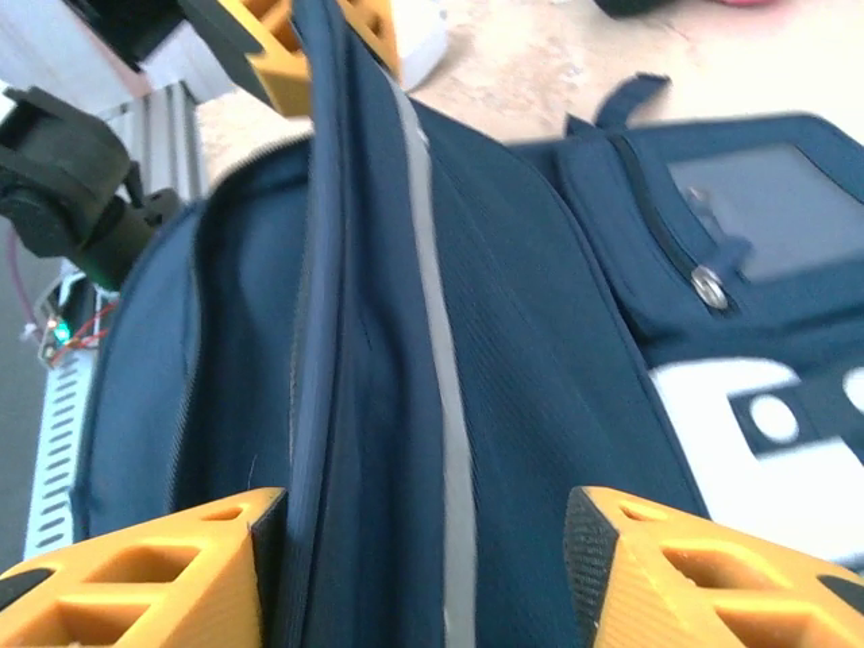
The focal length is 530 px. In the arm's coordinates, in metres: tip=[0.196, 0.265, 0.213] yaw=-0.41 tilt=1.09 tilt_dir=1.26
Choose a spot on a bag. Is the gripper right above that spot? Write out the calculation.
Bag: at (724, 226)
Where the gripper would land: (510, 625)
Offset right in the picture ≈ 0.121 m
Offset up in the picture ≈ 0.158 m
Picture right, in the arm's axes = (cos(yaw), sin(yaw)) = (cos(-0.41), sin(-0.41)) = (0.917, -0.399)
Picture up, in the arm's axes = (-sin(yaw), cos(yaw)) = (0.399, 0.917)
Move = offset right · picture right + offset up · picture up = 0.121 · (0.917, -0.399) + 0.158 · (0.399, 0.917) = (0.174, 0.097) m
Goal = tip + move = (0.196, 0.265) + (0.174, 0.097) = (0.370, 0.362) m
Length of the move = √(0.174² + 0.097²) = 0.199 m
Lined up (within 0.02 m)? 0.199 ≥ 0.02, so no
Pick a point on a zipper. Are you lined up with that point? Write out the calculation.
Zipper: at (699, 276)
Where the gripper would land: (510, 625)
Offset right in the picture ≈ 0.098 m
Offset up in the picture ≈ 0.123 m
Picture right, in the arm's axes = (cos(yaw), sin(yaw)) = (cos(-0.41), sin(-0.41)) = (0.917, -0.399)
Picture up, in the arm's axes = (-sin(yaw), cos(yaw)) = (0.399, 0.917)
Move = offset right · picture right + offset up · picture up = 0.098 · (0.917, -0.399) + 0.123 · (0.399, 0.917) = (0.139, 0.074) m
Goal = tip + move = (0.196, 0.265) + (0.139, 0.074) = (0.335, 0.339) m
Length of the move = √(0.139² + 0.074²) = 0.157 m
Lined up (within 0.02 m)? 0.157 ≥ 0.02, so no
